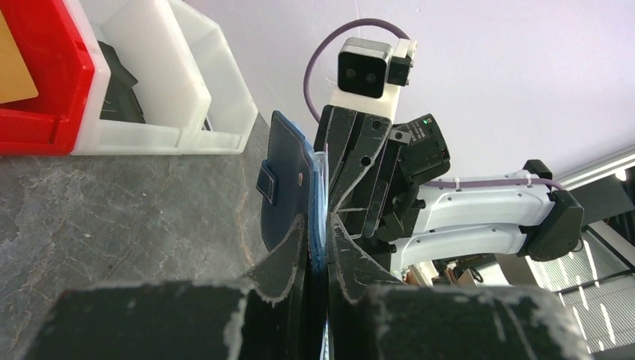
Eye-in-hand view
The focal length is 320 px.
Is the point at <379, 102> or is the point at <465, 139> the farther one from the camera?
the point at <465, 139>

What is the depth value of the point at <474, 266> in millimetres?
about 3553 mm

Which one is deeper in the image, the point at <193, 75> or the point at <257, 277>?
the point at <193, 75>

